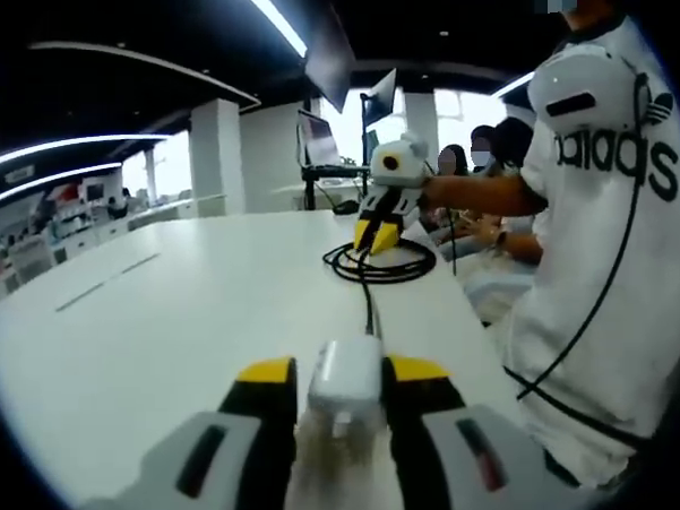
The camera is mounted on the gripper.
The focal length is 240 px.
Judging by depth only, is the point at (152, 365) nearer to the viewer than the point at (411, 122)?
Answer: yep
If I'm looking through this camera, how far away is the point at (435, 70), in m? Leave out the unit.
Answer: 2.98
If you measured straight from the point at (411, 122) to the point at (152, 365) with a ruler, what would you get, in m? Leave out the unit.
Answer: 5.08
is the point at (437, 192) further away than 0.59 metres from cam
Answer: nope
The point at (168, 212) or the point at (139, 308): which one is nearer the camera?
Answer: point at (139, 308)
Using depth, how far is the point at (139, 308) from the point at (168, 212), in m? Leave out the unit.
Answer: 3.03
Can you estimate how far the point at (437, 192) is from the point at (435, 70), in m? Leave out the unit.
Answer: 4.34
